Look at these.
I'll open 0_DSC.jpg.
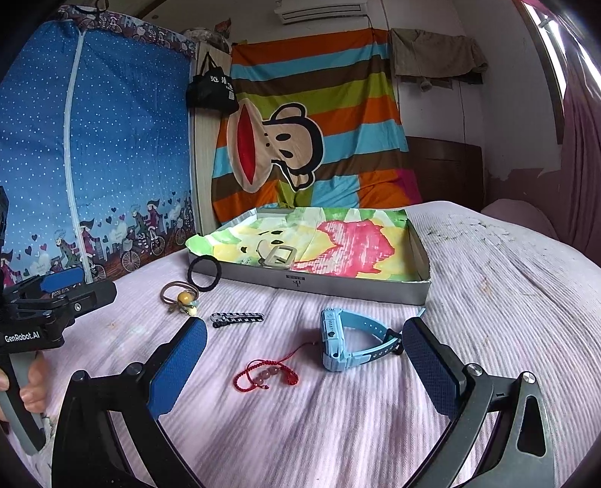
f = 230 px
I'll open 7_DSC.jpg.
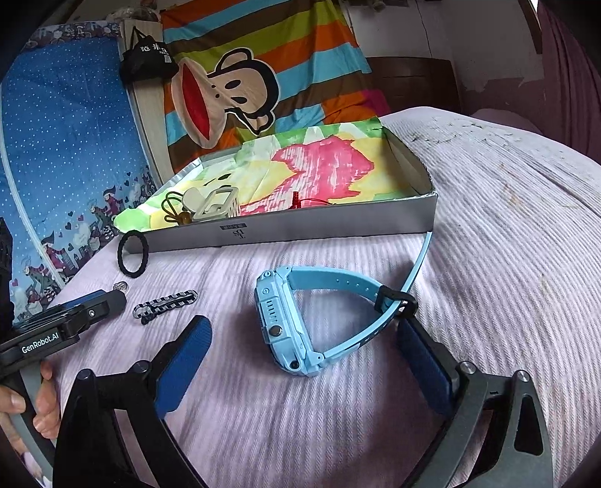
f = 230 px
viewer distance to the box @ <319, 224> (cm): 17.5
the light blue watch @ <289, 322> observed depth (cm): 9.3
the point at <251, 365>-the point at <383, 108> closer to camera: point at <251, 365>
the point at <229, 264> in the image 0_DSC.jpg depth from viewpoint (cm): 30.2
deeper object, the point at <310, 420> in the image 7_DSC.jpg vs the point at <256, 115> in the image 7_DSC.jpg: point at <256, 115> in the image 7_DSC.jpg
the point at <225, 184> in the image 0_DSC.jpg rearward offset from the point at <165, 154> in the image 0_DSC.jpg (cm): 47.6
